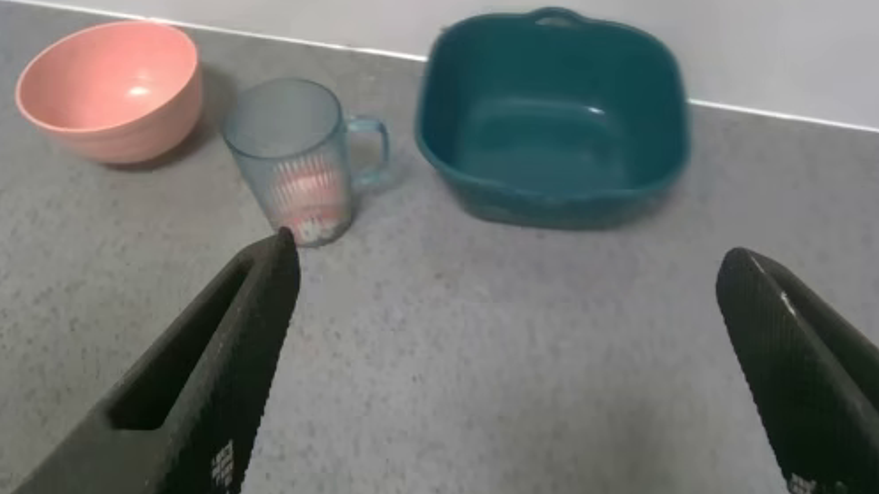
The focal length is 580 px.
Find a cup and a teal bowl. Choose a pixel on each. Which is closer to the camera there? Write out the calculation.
Cup: pixel (284, 130), depth ~ 43.0 cm
Teal bowl: pixel (553, 124), depth ~ 54.9 cm
Comparison: 43.0 < 54.9
Answer: cup
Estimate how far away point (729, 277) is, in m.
0.118
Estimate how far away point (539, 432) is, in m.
0.389
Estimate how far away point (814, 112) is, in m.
0.554
